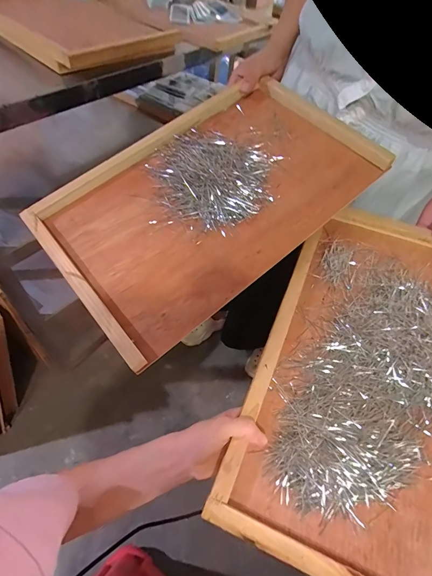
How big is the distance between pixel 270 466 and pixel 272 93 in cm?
59.6

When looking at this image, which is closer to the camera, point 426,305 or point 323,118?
point 426,305

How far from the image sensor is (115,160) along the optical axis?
515mm

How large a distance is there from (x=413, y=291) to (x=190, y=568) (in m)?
1.03

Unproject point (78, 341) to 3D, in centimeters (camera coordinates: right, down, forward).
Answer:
(-50.8, 19.6, 118.7)

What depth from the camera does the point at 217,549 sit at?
0.99 m

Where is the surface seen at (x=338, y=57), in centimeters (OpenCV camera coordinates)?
(18.4, -34.6, 48.2)

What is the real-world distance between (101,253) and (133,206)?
88 mm

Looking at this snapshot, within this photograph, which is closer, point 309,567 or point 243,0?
point 309,567

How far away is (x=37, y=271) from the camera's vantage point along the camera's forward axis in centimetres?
97.9

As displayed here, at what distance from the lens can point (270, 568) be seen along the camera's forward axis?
97.8 centimetres

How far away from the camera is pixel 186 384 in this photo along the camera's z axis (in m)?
1.22

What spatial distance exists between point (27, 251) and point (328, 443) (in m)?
0.72

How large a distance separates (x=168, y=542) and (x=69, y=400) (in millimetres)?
589

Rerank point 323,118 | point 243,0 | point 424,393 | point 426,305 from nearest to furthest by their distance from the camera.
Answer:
point 424,393 < point 426,305 < point 323,118 < point 243,0

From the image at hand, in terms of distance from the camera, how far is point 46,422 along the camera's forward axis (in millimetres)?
1186

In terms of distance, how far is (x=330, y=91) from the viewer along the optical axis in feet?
1.71

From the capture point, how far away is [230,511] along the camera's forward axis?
1.052ft

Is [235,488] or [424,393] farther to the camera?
[424,393]

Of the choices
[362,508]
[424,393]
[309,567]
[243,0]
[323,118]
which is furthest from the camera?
[243,0]

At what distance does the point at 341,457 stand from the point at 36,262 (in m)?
0.97

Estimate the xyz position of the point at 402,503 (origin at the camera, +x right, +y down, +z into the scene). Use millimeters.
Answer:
(194, 224, 335)

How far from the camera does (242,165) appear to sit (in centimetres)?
49.9
